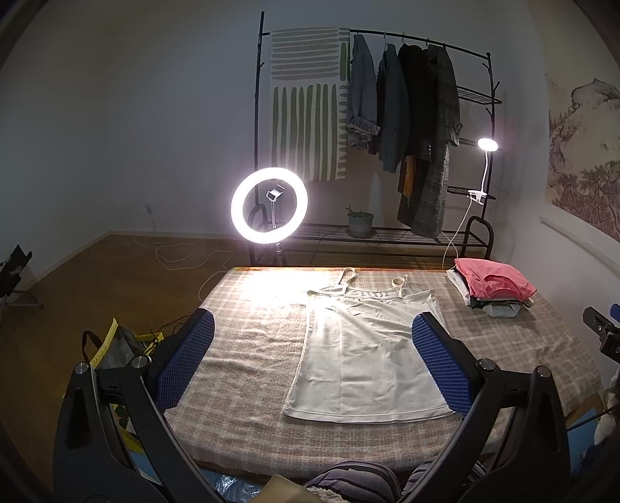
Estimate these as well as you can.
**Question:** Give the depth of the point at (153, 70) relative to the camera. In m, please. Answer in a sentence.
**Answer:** It's about 1.41 m away.

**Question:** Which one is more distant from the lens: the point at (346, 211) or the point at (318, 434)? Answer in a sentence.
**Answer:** It would be the point at (346, 211).

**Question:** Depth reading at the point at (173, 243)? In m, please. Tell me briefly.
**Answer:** Approximately 1.87 m.

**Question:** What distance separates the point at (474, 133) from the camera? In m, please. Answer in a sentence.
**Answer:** It's about 1.37 m away.

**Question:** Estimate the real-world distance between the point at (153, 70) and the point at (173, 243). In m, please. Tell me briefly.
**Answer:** Roughly 1.73 m in a straight line.

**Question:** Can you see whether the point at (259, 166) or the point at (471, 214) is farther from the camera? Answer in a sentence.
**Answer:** It would be the point at (471, 214).

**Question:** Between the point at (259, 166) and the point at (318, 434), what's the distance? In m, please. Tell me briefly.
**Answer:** About 1.35 m.

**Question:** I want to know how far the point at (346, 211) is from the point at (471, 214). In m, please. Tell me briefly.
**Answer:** roughly 1.06 m

